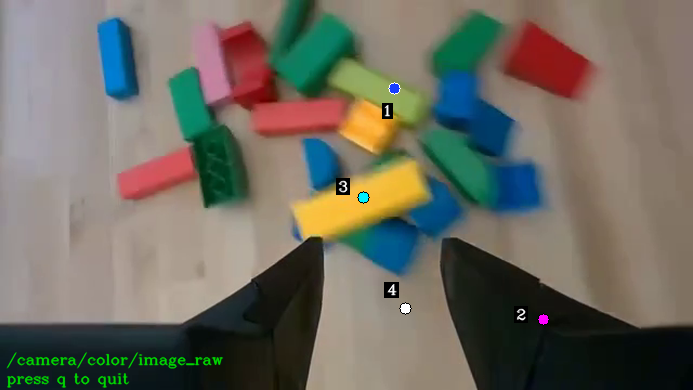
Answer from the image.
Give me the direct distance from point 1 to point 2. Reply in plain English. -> Estimated: 8.9 inches.
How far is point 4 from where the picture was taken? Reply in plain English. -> 10.1 inches, roughly.
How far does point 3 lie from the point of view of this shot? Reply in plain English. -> Looks like 9.3 inches.
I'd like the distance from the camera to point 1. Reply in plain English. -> Around 10.3 inches.
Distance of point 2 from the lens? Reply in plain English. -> Estimated at 2.4 inches.
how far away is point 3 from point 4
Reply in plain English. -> It's about 3.5 inches.
